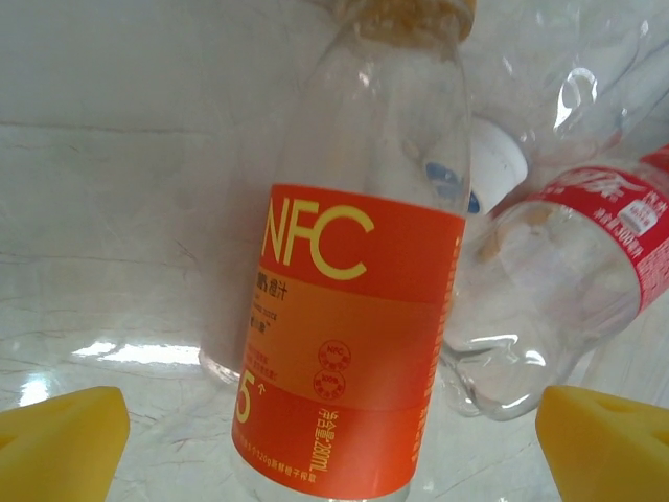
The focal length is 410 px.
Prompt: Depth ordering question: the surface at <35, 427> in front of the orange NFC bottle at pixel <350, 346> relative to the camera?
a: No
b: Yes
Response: b: Yes

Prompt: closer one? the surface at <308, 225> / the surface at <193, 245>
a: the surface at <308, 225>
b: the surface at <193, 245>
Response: a: the surface at <308, 225>

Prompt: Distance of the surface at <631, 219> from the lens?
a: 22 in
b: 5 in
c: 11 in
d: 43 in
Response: b: 5 in

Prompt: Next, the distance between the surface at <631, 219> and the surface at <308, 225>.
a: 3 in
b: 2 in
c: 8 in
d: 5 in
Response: d: 5 in

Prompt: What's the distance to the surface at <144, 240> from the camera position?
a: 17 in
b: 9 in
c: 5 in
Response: c: 5 in

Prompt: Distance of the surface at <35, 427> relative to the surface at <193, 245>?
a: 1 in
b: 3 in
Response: b: 3 in

